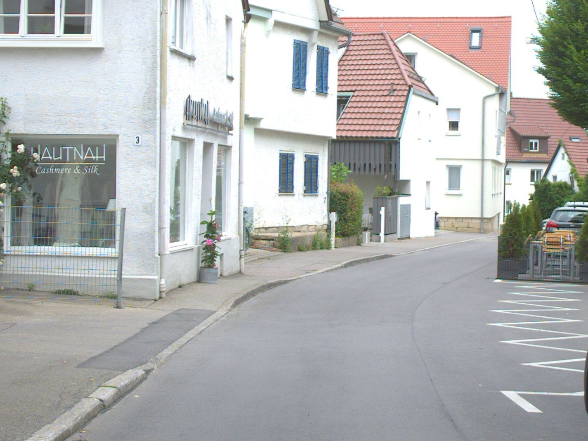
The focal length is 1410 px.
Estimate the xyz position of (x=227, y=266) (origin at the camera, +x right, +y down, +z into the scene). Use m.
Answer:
(-1.08, 0.73, 22.91)

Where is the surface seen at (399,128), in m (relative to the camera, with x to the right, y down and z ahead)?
(3.97, -3.44, 53.02)

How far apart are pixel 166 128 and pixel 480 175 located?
53.7 metres

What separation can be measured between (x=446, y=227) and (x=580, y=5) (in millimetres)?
24877

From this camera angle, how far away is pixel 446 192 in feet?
196

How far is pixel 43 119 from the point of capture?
66.1 feet

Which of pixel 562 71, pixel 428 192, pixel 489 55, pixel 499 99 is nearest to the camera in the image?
pixel 562 71

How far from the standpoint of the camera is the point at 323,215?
39.5m

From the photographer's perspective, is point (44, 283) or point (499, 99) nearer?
point (44, 283)

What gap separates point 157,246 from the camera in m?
20.0

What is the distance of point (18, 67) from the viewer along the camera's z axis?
66.2 ft

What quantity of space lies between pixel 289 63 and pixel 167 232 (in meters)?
17.1

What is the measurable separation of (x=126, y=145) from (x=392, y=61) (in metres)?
34.9

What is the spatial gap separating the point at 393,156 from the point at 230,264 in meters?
28.8

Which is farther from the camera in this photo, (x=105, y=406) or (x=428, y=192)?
(x=428, y=192)

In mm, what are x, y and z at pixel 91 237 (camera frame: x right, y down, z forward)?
(-3263, 274, 22826)

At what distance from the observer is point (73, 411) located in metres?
10.0

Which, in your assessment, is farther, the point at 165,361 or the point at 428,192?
the point at 428,192

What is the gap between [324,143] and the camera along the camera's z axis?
39.4 metres

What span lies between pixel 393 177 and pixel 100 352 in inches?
1645

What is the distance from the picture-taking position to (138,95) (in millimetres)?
19981

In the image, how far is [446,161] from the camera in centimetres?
5961

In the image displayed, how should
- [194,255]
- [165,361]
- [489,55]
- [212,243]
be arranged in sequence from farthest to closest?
[489,55]
[212,243]
[194,255]
[165,361]
